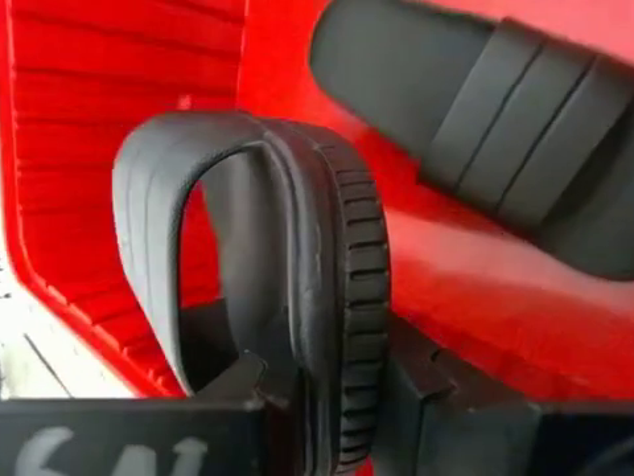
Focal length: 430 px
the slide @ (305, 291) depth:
7.9 centimetres.
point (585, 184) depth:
23.2 centimetres.
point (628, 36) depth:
23.6 centimetres.
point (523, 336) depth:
28.6 centimetres.
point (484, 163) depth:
23.0 centimetres.
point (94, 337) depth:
24.3 centimetres.
